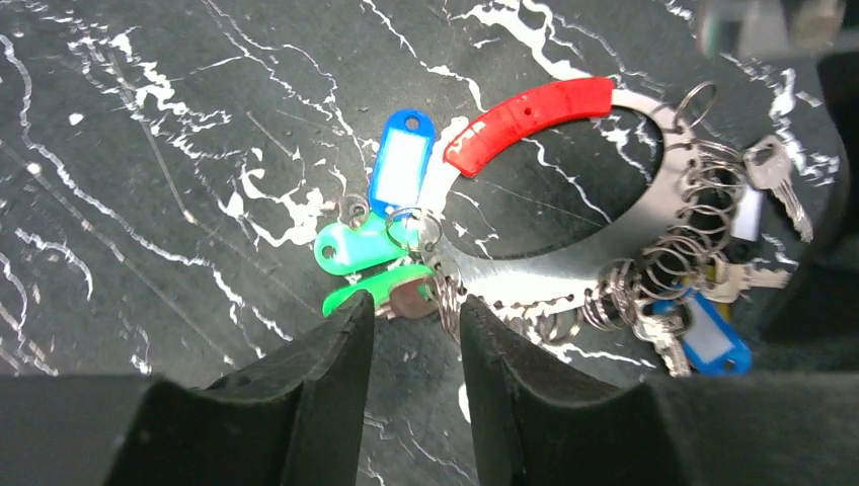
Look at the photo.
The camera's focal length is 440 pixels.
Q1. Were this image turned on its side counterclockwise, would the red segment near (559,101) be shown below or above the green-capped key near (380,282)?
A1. Above.

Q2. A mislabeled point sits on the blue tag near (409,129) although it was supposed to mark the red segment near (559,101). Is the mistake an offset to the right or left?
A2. Left.

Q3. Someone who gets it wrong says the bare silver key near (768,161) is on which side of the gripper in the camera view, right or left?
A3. Left.

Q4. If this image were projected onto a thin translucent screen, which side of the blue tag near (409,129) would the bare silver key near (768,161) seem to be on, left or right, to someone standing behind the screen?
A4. Left.

